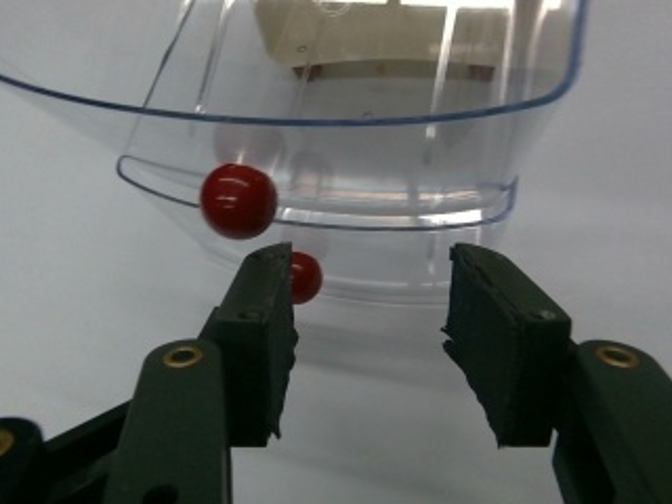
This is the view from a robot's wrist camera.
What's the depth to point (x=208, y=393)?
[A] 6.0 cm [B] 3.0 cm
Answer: [A]
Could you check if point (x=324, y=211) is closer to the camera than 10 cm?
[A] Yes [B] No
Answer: [B]
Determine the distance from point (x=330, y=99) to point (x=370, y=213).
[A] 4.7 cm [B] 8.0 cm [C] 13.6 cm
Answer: [B]
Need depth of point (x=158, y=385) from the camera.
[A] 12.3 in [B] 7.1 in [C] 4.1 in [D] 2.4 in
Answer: [D]
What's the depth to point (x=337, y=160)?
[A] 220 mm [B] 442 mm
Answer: [A]
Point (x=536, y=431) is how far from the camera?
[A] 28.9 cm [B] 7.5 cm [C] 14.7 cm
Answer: [B]
